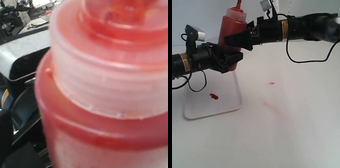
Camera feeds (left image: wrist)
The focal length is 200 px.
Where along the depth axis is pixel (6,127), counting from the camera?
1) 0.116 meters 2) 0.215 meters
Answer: 1)
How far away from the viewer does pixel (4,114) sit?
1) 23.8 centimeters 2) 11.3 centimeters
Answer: 2)
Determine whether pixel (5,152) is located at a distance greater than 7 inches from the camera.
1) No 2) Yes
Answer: 1)
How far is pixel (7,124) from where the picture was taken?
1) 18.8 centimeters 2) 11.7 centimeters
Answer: 2)
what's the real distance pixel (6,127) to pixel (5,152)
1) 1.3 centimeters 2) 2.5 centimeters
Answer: 1)
